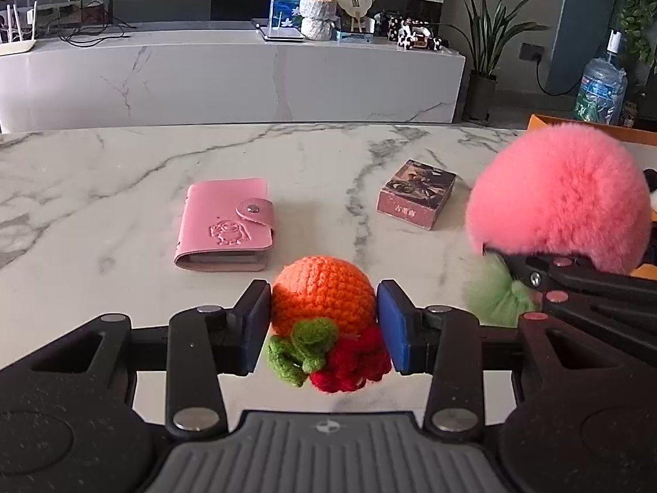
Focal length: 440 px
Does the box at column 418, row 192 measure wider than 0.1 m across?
no
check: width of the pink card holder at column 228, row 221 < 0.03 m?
no
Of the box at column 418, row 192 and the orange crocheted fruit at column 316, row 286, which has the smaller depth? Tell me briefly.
It's the orange crocheted fruit.
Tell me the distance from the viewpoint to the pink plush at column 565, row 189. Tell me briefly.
0.145 m from the camera.
